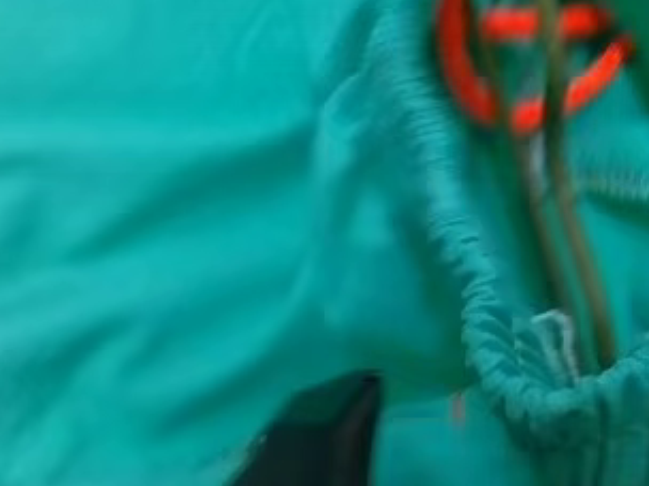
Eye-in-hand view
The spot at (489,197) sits 0.143m from the camera.
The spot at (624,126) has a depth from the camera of 0.160m.
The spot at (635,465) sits 0.090m from the camera.
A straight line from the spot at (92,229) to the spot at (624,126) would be 0.106m long.
